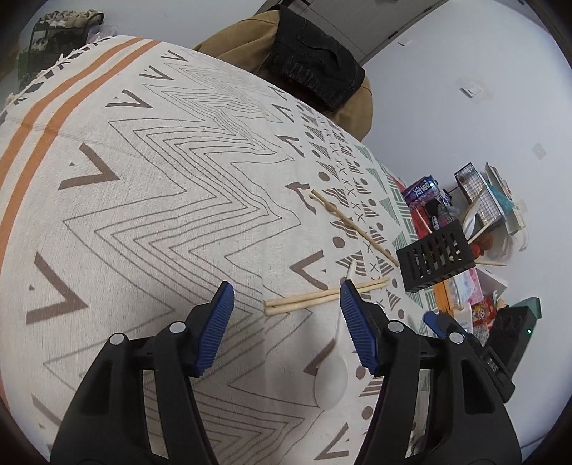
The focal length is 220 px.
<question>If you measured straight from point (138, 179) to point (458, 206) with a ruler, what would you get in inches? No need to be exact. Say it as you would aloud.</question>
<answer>forty-two inches</answer>
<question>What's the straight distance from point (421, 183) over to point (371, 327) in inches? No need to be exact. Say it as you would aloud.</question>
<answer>twenty-two inches</answer>
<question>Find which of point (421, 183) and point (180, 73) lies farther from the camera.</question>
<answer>point (421, 183)</answer>
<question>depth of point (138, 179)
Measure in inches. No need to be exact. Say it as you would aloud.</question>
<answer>five inches</answer>
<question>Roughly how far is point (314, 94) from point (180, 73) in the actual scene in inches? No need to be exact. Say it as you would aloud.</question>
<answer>fourteen inches</answer>
